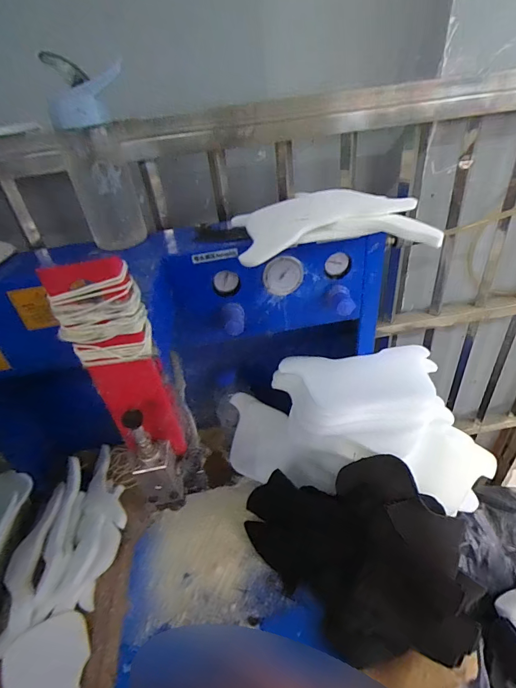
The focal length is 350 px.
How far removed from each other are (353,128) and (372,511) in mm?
547

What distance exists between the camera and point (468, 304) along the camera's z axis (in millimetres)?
756

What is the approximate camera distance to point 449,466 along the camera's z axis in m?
0.50

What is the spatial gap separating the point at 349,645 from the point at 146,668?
0.27 metres

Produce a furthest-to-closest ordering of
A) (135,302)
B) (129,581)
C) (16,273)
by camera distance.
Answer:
(129,581) > (16,273) > (135,302)

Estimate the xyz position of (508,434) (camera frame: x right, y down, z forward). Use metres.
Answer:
(0.753, 0.271, 1.056)

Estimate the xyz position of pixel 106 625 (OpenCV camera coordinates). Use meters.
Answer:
(-0.222, 0.411, 0.513)

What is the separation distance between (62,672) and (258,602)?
0.30m

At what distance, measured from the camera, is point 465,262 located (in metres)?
0.72

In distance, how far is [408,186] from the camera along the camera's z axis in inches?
22.89

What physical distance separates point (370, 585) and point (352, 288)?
0.41 metres

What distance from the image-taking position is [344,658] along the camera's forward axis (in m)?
0.46

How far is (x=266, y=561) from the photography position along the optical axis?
0.55m

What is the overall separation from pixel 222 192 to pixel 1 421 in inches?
24.29

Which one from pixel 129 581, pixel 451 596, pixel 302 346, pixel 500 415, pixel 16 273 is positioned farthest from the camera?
pixel 500 415

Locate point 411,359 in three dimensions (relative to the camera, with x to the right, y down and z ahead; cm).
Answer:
(25.8, 2.6, 59.2)

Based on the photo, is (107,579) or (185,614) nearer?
(185,614)

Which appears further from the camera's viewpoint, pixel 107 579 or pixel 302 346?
pixel 302 346

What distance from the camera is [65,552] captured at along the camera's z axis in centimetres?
56.7

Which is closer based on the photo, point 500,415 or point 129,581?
point 129,581

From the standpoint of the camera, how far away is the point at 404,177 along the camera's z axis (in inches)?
22.67

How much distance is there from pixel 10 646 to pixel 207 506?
1.051 ft

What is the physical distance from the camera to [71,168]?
44.0 cm
